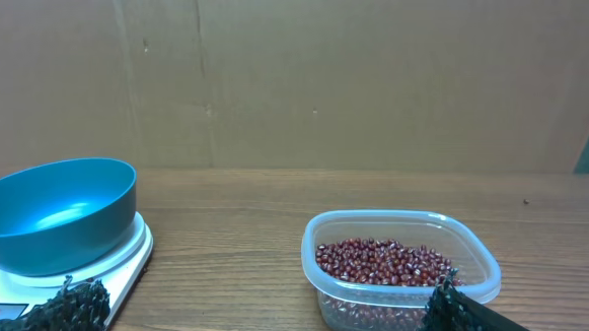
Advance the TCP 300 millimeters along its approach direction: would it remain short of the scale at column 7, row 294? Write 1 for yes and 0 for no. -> 0
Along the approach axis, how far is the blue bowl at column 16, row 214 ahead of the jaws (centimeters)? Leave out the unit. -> 25.2
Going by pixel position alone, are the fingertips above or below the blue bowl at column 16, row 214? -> below
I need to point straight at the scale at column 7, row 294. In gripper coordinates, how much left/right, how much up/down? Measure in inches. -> left: 10.1, down: 6.4
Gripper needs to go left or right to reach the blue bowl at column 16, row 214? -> left
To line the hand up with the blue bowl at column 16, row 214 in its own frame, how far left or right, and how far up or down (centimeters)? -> left: 29.4, down: 12.0
